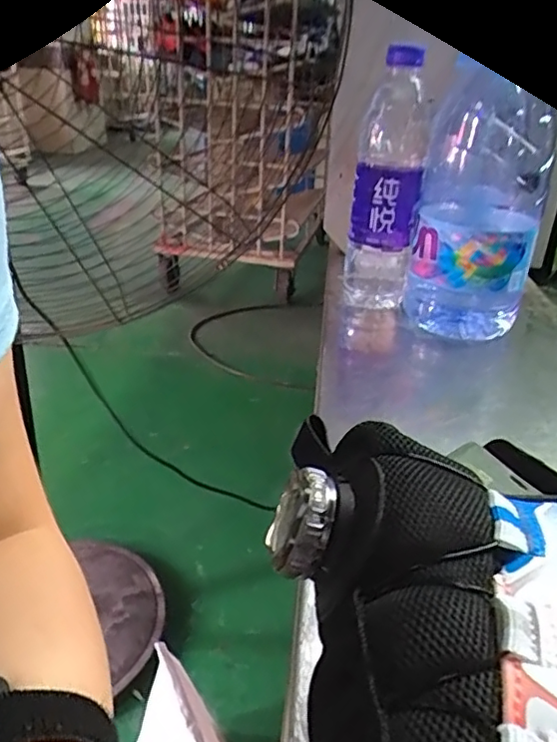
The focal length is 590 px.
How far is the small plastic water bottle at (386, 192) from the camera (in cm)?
53.6
